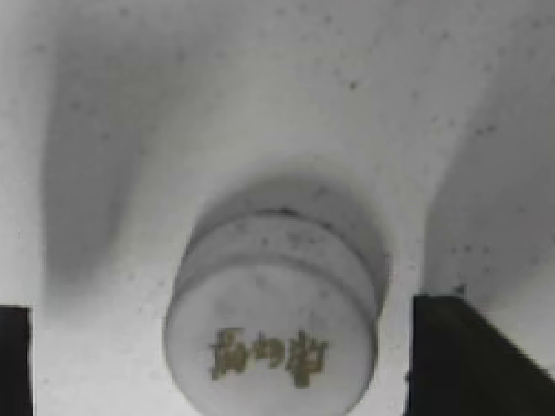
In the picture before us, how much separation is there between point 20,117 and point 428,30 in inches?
2.09

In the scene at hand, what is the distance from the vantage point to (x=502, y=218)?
0.379 ft

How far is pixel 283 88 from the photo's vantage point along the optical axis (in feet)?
0.36

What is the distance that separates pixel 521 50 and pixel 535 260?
0.03 m

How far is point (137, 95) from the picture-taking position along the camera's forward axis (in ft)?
0.37

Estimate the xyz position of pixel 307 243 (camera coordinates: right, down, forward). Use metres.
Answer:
(0.004, 0.005, 0.117)

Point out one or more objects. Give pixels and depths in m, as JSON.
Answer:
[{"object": "cap", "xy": [272, 327], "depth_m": 0.113}]

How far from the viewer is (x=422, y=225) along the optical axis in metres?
0.12

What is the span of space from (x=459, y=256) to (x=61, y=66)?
57mm

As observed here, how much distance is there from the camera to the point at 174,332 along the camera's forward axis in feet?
0.38

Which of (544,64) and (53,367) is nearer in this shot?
(544,64)

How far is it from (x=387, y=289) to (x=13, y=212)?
0.05 m

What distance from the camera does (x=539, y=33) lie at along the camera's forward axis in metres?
0.10

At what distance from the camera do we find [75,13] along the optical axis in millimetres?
109

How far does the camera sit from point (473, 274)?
120 millimetres

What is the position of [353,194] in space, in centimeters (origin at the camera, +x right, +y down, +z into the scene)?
(1.0, -0.2, 11.6)

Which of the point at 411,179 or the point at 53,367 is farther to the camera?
the point at 53,367

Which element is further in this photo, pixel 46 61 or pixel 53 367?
pixel 53 367
